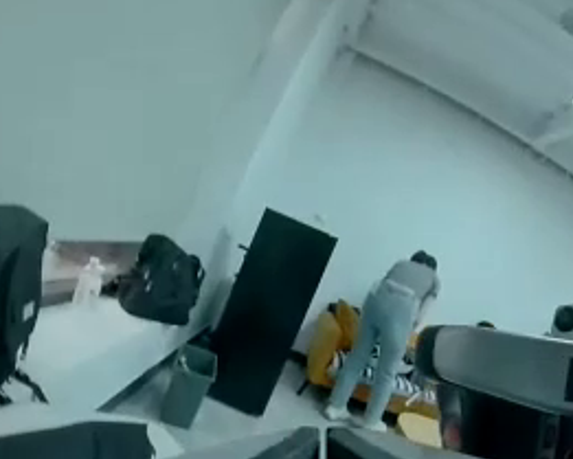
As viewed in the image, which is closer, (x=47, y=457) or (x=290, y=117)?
(x=47, y=457)

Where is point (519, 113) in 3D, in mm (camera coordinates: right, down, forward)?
(2075, -1111, 2536)

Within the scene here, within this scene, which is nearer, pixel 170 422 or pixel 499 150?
pixel 170 422

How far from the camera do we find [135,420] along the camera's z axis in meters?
0.597

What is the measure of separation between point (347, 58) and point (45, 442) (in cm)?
313.3

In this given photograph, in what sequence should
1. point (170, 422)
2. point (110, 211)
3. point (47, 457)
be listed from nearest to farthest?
1. point (47, 457)
2. point (110, 211)
3. point (170, 422)

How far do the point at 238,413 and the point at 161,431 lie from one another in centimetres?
109.6

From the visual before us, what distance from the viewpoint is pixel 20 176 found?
680 mm

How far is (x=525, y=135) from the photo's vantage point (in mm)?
2529

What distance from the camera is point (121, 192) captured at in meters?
1.133

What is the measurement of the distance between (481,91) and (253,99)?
212.0cm

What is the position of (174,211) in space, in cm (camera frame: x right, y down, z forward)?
(-56.1, -9.3, 163.9)

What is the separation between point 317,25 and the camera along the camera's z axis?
181.6 cm

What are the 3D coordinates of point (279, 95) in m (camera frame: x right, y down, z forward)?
(-0.043, -0.746, 1.799)

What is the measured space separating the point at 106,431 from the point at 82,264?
821 millimetres

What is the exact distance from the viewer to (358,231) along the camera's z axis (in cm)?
266.7

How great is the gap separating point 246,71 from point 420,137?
1662mm

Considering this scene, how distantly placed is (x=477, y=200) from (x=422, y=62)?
131.3 cm

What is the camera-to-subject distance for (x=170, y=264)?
1.460 m

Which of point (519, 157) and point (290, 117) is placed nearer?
point (290, 117)

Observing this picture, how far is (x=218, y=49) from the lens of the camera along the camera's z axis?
133.7 cm

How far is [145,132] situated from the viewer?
3.711ft

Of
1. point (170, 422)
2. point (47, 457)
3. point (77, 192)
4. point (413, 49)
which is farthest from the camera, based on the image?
point (413, 49)
